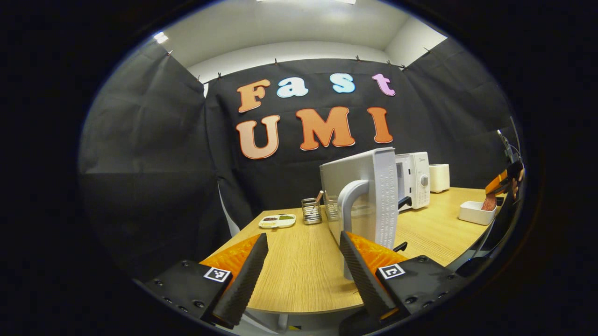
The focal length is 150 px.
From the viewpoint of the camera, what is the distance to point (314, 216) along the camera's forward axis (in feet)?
1.869

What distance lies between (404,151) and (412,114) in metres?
0.388

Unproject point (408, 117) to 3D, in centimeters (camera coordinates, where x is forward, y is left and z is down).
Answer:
(85.7, -85.7, -46.4)

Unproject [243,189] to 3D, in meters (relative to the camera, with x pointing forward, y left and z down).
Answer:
(1.012, 0.390, 0.160)

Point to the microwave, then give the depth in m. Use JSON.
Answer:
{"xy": [411, 179], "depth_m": 0.434}

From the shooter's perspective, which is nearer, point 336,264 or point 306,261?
point 336,264

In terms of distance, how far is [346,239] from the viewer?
0.403ft

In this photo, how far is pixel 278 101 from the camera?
0.918m

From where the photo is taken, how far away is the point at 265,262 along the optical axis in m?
0.282

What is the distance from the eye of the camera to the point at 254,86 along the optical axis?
947 millimetres

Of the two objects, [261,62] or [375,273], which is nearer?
[375,273]

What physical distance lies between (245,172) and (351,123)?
0.789 metres

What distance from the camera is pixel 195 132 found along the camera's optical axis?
31.41 inches

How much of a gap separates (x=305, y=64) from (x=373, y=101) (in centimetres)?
66.1

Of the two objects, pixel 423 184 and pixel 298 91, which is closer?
pixel 423 184

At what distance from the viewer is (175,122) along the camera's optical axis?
23.50 inches

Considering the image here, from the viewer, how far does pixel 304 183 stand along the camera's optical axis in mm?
931

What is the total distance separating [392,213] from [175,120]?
1.007 meters
